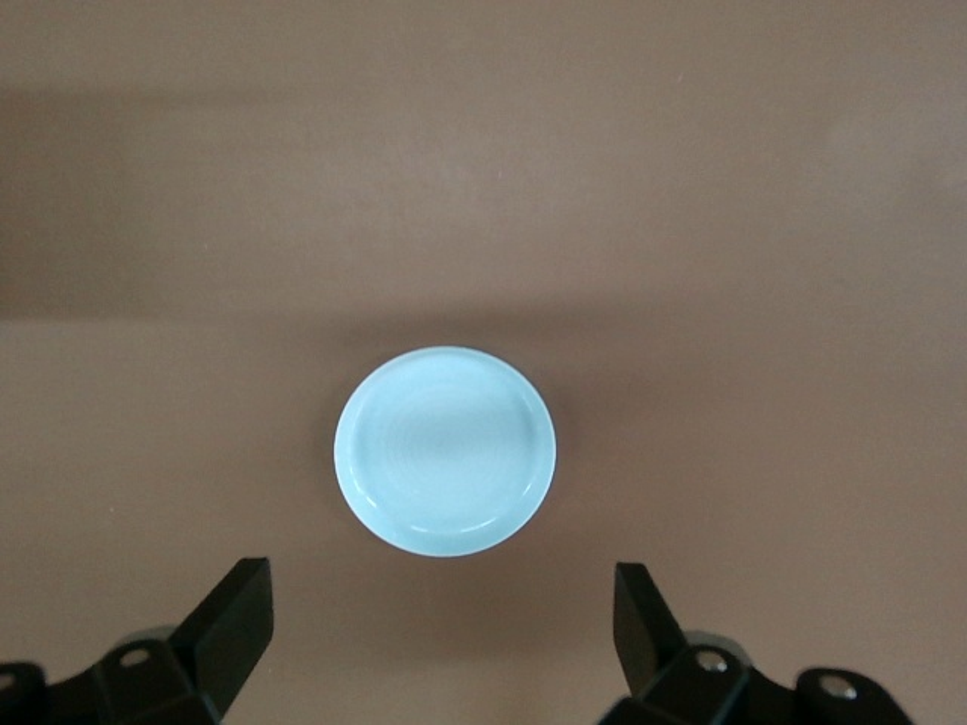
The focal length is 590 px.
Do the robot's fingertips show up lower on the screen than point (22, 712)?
no

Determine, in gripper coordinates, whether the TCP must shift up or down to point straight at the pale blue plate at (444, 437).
down

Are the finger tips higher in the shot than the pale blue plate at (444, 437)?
no

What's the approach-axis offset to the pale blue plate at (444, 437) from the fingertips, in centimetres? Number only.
33.2

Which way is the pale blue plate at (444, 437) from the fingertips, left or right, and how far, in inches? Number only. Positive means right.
-0.9

